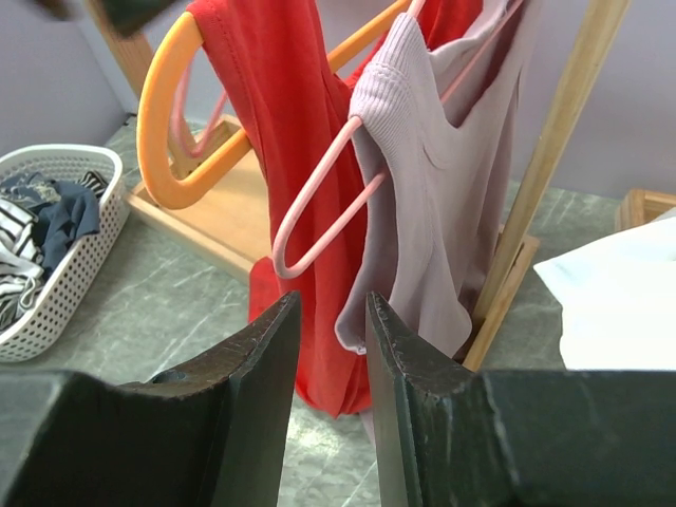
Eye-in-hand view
Answer right or left: which side of the gripper is the red garment located at (264, 44) on in the image? -> left
Does the red garment located at (264, 44) appear to the left or to the right of the fabric located at (614, 284) in the frame? -> left
The red garment located at (264, 44) won't move. To reach it, does the fabric located at (614, 284) go up or down in the image? -> up
